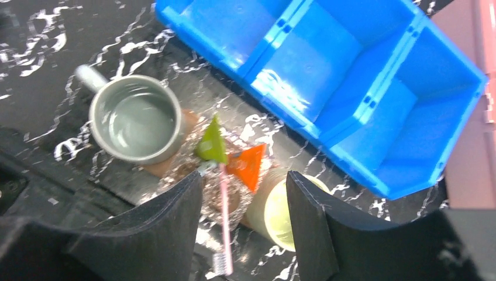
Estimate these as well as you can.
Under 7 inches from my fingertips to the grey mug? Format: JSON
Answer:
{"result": false}
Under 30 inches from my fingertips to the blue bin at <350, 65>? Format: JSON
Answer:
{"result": true}
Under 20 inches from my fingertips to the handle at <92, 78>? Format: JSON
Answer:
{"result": true}
